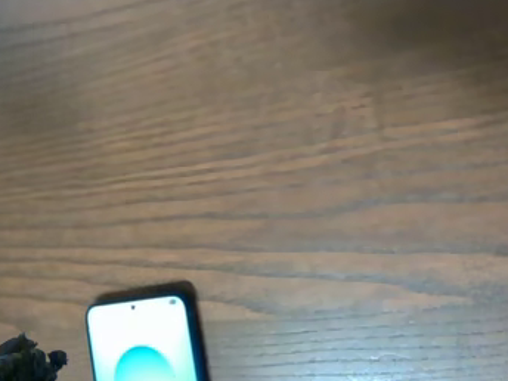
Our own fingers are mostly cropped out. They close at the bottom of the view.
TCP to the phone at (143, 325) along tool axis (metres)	0.153
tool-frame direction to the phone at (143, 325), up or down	down
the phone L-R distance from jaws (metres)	0.071 to the left
